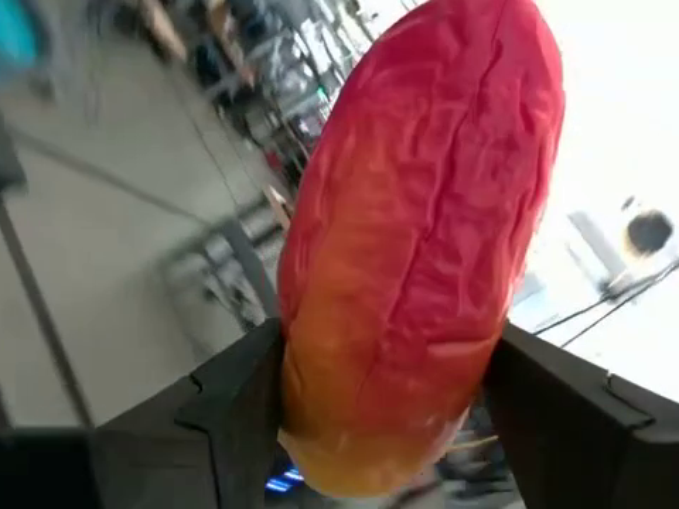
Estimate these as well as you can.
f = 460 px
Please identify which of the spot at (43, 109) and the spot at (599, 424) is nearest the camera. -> spot at (599, 424)
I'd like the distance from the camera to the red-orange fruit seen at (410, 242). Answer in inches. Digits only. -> 3.3
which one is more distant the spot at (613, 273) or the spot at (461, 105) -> spot at (613, 273)
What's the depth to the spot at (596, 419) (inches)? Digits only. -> 2.5
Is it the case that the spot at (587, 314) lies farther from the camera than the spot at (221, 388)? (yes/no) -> Yes.
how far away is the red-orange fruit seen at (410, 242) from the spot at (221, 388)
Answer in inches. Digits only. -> 1.6
